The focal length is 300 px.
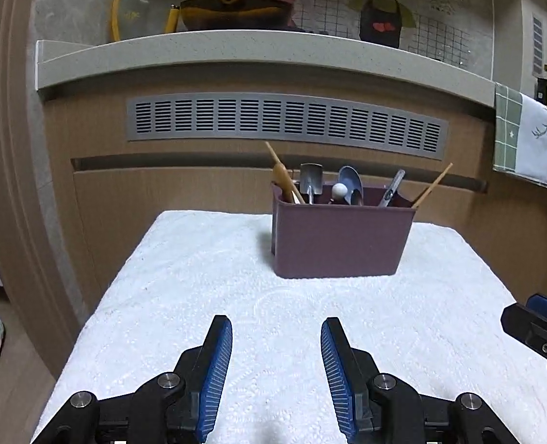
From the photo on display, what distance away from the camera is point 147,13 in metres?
0.647

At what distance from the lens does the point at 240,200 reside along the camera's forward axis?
546 millimetres

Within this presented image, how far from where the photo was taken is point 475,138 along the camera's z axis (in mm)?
491

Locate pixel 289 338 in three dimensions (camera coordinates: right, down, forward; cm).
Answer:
(1.7, 11.9, 28.8)

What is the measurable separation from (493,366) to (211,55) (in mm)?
574

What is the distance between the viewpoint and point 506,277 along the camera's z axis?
2.068ft

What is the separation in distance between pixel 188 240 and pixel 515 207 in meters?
0.732

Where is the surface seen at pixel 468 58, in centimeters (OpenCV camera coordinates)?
(78.7, -68.9, 89.0)

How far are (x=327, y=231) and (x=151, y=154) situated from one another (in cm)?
35.5

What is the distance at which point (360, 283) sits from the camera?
38.1 centimetres

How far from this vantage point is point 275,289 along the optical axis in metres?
0.361

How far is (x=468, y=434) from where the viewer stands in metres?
0.048

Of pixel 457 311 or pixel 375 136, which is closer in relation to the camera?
pixel 457 311

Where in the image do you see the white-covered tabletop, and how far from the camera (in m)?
[186,287], 0.351 m

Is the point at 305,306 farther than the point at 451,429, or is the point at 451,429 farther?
the point at 305,306

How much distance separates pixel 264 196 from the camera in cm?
54.5

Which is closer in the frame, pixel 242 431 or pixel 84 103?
pixel 242 431

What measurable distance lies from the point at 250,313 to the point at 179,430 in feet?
0.864
